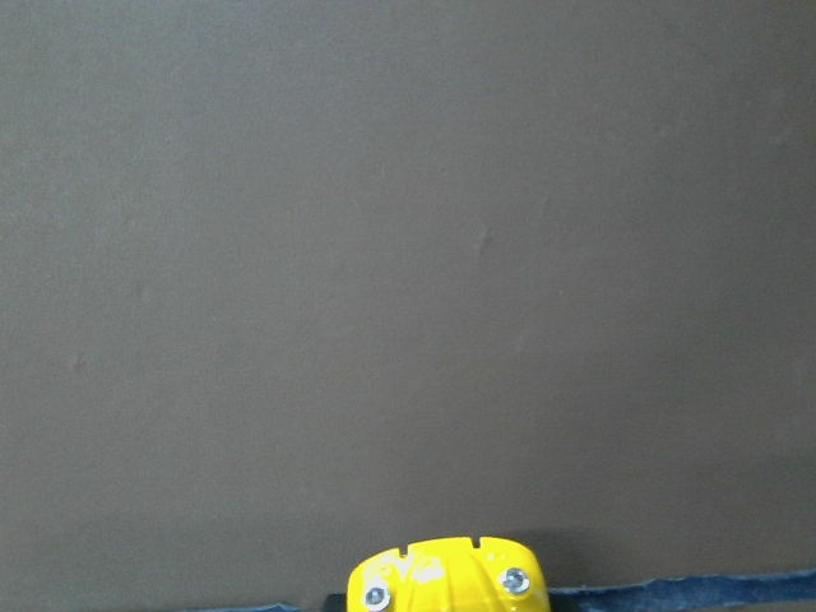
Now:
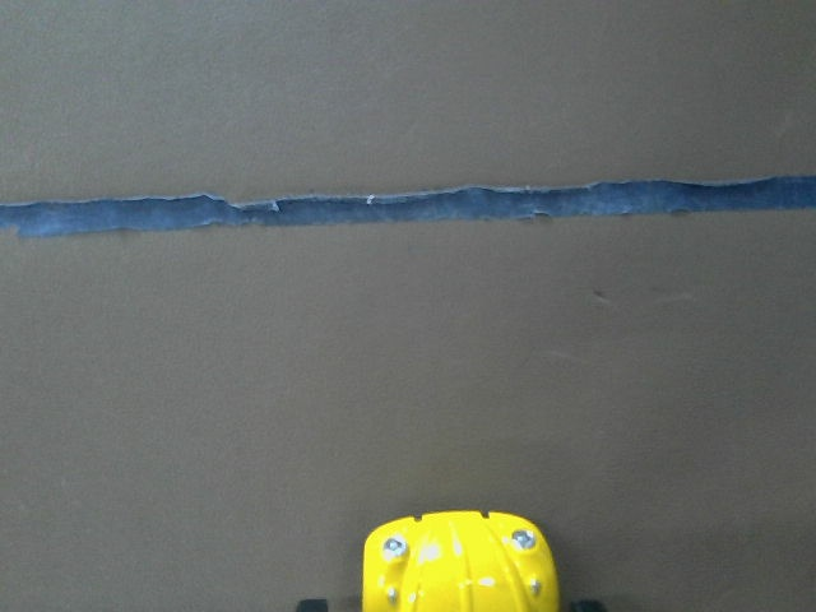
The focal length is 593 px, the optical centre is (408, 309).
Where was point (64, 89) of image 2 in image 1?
[148, 506]
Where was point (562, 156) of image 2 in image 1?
[618, 552]
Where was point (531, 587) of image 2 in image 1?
out of view
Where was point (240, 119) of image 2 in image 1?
[308, 528]
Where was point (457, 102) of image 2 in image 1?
[513, 503]
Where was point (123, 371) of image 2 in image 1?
out of view
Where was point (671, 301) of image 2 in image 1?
out of view
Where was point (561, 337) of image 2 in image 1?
out of view
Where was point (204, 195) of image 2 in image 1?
[278, 602]
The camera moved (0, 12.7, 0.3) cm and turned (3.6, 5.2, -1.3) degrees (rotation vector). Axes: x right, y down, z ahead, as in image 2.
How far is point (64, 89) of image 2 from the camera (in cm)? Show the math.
Same point in image 1: (148, 506)
Lens distortion: small
Without the rotation = (148, 506) rotated by (-3.6, -5.2, 1.3) degrees = (68, 552)
Disparity in y = 552 − 89 = 463 px
Pixels from centre = 552 − 309 = 243 px
Depth = (focal length × move down − pixels from centre × move ahead) / disparity = (593 × 12.7 − 243 × 0.3) / 463 = (7531.1 − 72.9) / 463 = 7458.2 / 463 = 16.1 cm
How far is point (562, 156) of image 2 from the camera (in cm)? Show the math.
Same point in image 1: (618, 552)
Lens distortion: small
Without the rotation = (618, 552) rotated by (-3.6, -5.2, 1.3) degrees = (558, 593)
Disparity in y = 593 − 156 = 437 px
Pixels from centre = 593 − 309 = 284 px
Depth = (focal length × move down − pixels from centre × move ahead) / disparity = (593 × 12.7 − 284 × 0.3) / 437 = (7531.1 − 85.2) / 437 = 7445.9 / 437 = 17.0 cm
